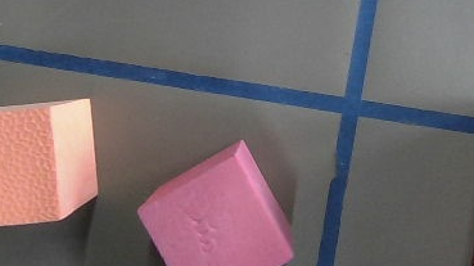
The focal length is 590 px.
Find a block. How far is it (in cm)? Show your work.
Pixel: (21, 159)
Endpoints: (15, 105), (26, 223)
Apparent size = √((26 − 15)² + (223 − 105)²) = 119 px
Physical size ≈ 6.2 cm
Distance from the camera = focal length × physical size ÷ apparent size = 590 × 6.2 ÷ 119 = 30.7 cm
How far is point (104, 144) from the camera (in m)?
0.37
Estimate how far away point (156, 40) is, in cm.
36.9
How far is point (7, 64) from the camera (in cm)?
37.5
